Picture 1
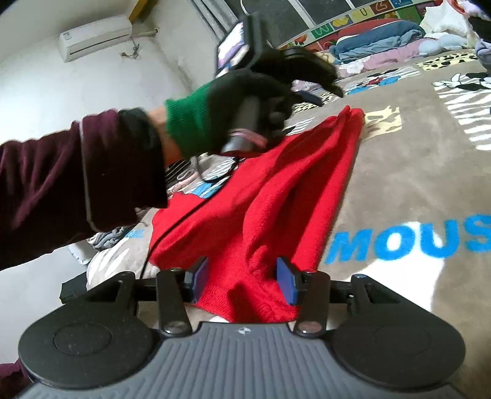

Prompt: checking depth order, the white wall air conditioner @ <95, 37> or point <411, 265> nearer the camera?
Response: point <411, 265>

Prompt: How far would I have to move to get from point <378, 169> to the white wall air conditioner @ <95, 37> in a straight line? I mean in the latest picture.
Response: about 252.0 cm

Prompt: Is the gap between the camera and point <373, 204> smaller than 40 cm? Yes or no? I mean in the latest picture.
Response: yes

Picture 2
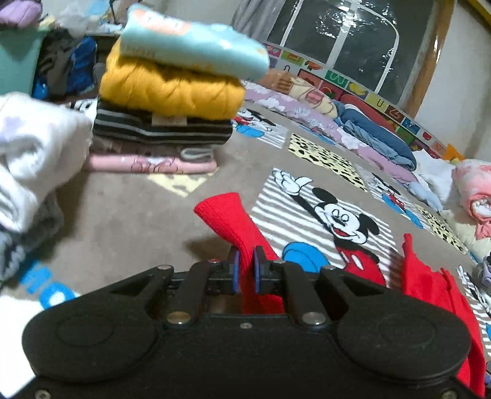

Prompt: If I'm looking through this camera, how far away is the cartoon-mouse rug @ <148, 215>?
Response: about 22.0 cm

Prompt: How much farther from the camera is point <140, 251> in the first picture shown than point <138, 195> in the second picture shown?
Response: 16.1 cm

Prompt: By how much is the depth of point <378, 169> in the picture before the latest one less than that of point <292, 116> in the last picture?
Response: 89.7 cm

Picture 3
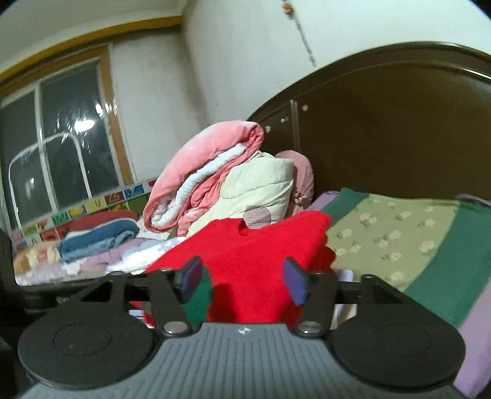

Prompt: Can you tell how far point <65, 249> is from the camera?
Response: about 104.4 cm

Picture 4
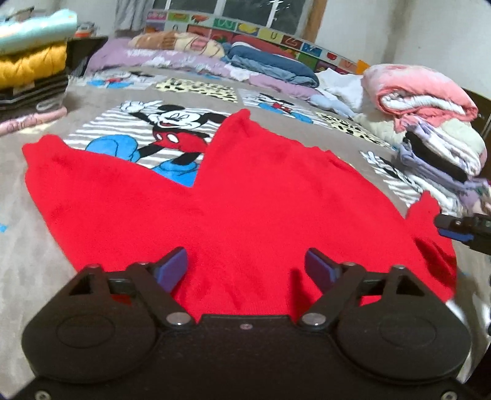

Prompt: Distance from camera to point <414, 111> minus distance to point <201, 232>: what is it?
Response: about 58.6 cm

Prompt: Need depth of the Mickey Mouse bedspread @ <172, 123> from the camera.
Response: about 36.4 cm

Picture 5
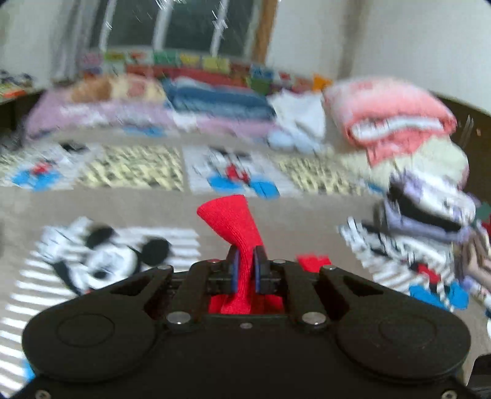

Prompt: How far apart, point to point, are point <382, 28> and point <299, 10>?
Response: about 63.2 cm

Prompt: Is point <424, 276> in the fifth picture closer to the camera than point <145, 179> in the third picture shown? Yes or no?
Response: yes

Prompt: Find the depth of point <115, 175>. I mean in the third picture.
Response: about 156.7 cm

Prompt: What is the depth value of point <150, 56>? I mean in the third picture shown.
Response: about 155.2 cm

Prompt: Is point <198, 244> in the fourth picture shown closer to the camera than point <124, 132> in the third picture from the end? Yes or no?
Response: yes

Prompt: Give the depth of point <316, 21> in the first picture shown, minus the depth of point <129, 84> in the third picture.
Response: -32.1 cm

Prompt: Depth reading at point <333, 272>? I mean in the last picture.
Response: about 9.3 cm

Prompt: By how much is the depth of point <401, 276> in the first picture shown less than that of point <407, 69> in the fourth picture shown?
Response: 68.0 cm

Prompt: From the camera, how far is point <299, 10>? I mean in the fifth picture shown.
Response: about 124.9 cm

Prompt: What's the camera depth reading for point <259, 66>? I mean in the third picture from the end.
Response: about 94.7 cm

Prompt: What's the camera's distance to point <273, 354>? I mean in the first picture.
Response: about 4.6 cm

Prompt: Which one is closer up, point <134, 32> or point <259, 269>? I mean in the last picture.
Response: point <259, 269>

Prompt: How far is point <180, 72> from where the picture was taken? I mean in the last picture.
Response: about 126.4 cm

